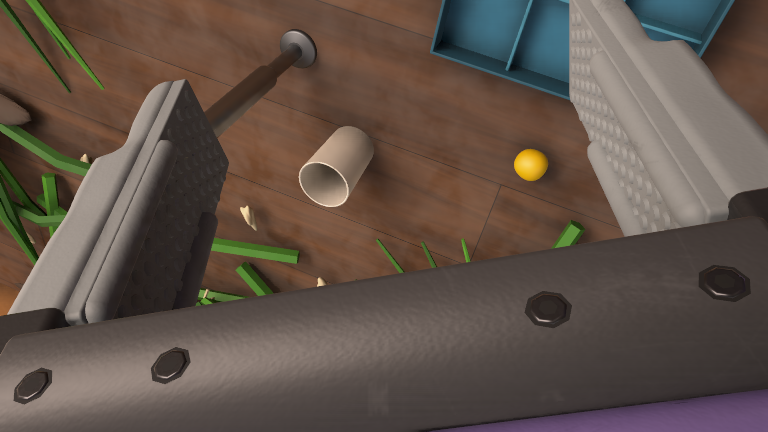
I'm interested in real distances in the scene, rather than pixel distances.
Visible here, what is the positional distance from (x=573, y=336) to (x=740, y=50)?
0.535 m

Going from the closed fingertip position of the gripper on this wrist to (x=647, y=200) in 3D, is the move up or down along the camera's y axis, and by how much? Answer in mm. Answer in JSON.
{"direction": "down", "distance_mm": 31}

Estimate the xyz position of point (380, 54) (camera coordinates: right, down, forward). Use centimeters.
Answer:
(-0.4, -17.0, 61.0)

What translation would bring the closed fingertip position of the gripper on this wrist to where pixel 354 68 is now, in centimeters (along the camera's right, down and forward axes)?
(-3.2, -12.7, 48.1)

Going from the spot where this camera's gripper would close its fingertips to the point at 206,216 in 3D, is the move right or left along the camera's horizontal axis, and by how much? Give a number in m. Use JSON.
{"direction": "left", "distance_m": 0.043}

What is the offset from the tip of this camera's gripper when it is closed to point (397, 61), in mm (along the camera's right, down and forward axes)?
(15, -129, 458)

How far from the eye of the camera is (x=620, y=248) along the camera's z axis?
6.5cm

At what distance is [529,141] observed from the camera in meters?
0.610

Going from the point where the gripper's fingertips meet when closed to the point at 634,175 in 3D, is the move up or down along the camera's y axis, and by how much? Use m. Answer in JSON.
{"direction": "down", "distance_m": 0.026}

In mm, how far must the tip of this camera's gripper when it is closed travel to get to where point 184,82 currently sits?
50

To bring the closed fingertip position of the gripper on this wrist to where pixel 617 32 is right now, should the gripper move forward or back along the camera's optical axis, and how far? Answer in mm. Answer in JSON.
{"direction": "back", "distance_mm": 33}

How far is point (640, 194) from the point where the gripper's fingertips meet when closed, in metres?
0.070

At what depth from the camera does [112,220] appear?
0.109 meters

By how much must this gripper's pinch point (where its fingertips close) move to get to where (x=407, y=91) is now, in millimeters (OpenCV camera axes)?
(26, -101, 475)

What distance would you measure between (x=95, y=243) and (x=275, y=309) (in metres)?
0.052

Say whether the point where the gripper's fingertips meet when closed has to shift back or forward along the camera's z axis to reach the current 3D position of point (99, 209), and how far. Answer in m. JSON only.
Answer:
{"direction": "back", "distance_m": 0.039}

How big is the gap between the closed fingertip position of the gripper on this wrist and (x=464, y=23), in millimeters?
437

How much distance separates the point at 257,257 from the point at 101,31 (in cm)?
35.5

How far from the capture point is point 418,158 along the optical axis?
67.4 centimetres

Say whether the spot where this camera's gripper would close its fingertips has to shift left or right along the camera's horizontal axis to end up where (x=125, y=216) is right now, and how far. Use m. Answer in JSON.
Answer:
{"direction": "left", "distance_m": 0.048}
